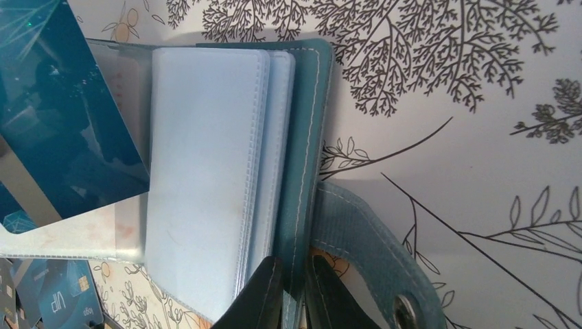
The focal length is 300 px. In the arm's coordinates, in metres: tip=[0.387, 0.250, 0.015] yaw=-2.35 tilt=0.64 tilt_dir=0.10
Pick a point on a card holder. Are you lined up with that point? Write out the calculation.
Card holder: pixel (211, 81)
Spot straight below the gripper: (298, 271)
Offset right in the picture ≈ -0.026 m
Offset up in the picture ≈ 0.062 m
Picture right, in the arm's axes = (cos(yaw), sin(yaw)) = (cos(-2.35), sin(-2.35)) = (-0.703, -0.711)
Picture up, in the arm's axes = (-sin(yaw), cos(yaw)) = (0.711, -0.703)
Move = offset right * picture right + offset up * picture up = -0.026 * (-0.703, -0.711) + 0.062 * (0.711, -0.703) = (0.062, -0.025) m
Goal = tip + move = (0.387, 0.250) + (0.062, -0.025) = (0.449, 0.225) m
Distance to move = sqrt(0.062^2 + (-0.025)^2) = 0.067 m
Lined up (within 0.02 m)? 0.067 >= 0.02, so no
